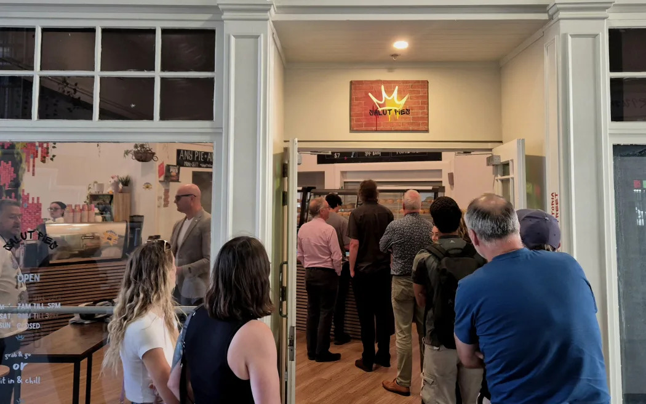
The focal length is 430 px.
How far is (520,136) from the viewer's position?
2.96 meters

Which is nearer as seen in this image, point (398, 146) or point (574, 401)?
point (574, 401)

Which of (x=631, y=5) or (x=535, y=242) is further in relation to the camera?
(x=631, y=5)

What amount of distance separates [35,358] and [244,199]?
4.89 feet

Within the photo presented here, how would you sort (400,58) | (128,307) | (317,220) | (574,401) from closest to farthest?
(574,401) < (128,307) < (400,58) < (317,220)

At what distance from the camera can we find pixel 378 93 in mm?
3250

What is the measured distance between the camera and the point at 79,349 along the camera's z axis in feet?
7.82

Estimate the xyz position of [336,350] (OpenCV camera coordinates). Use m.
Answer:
(0.15, 1.65, 4.73)

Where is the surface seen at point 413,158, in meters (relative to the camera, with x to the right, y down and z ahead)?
(1.52, -0.73, 7.16)

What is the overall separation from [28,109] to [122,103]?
54cm

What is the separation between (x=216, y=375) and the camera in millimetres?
1326

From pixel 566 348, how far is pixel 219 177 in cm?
186

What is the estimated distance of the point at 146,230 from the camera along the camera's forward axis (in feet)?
8.01

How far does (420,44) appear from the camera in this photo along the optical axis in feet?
9.41

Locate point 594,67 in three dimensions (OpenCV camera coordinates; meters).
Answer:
(1.52, -0.75, 2.39)

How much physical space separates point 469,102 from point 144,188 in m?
2.38

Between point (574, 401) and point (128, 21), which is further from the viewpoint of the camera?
point (128, 21)

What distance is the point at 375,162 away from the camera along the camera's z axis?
7.34 m

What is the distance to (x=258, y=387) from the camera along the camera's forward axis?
1.29 m

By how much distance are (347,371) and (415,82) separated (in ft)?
8.93

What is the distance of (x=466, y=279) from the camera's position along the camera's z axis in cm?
148

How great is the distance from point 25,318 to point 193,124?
1.46 metres

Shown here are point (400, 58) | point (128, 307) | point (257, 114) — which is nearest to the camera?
point (128, 307)
